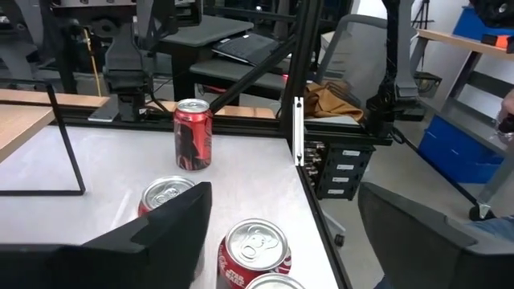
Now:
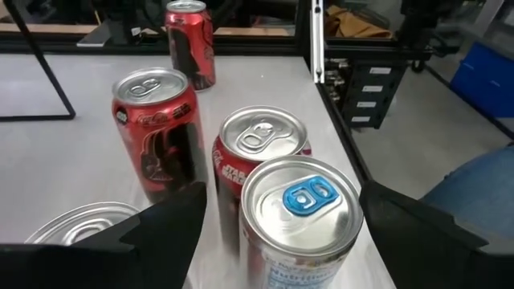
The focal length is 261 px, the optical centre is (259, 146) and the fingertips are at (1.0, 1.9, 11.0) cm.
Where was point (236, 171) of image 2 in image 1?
[237, 275]
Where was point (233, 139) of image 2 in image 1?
[235, 248]
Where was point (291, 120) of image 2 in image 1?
[278, 232]
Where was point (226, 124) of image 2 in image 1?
[230, 233]
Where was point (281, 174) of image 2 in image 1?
[268, 285]
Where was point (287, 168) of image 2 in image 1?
[273, 282]
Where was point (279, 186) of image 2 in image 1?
out of view
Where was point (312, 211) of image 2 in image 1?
out of view
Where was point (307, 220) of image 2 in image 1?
out of view
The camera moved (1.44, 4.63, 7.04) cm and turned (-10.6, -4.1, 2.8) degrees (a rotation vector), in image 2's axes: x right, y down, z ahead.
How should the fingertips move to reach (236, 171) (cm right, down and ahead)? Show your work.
Same point in image 1: (237, 275)
Lens distortion: small
Corrected for the turn = (237, 275) rotated by (10.6, 4.1, -2.8) degrees = (261, 220)
Disparity in y = 220 − 171 = 49 px
Pixels from centre = 220 − 146 = 74 px
Depth = (focal length × move down − pixels from centre × move ahead) ÷ disparity = (261 × 4.63 − 74 × 7.04) ÷ 49 = (1208.43 − 520.96) ÷ 49 = 687.47 ÷ 49 = 14.0 cm
Right of the camera = (x − centre x) × depth ÷ focal length = (236 − 259) × 14.0 ÷ 261 = -1.2 cm
Down from the camera = (y − centre y) × depth ÷ focal length = (171 − 146) × 14.0 ÷ 261 = 1.3 cm
Offset = (right, down, depth) − fingertips = (-1.2, 1.3, 14.0) − (1.0, 1.9, 11.0) = (-2.2, -0.6, 3.0) cm
Between the fingers? no
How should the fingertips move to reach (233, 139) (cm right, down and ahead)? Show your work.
Same point in image 1: (235, 248)
Lens distortion: small
Corrected for the turn = (235, 248) rotated by (10.6, 4.1, -2.8) degrees = (258, 196)
Disparity in y = 196 − 139 = 57 px
Pixels from centre = 196 − 146 = 50 px
Depth = (focal length × move down − pixels from centre × move ahead) ÷ disparity = (261 × 4.63 − 50 × 7.04) ÷ 57 = (1208.43 − 352) ÷ 57 = 856.43 ÷ 57 = 15.0 cm
Right of the camera = (x − centre x) × depth ÷ focal length = (233 − 259) × 15.0 ÷ 261 = -1.5 cm
Down from the camera = (y − centre y) × depth ÷ focal length = (139 − 146) × 15.0 ÷ 261 = -0.4 cm
Offset = (right, down, depth) − fingertips = (-1.5, -0.4, 15.0) − (1.0, 1.9, 11.0) = (-2.5, -2.3, 4.0) cm
Between the fingers? no
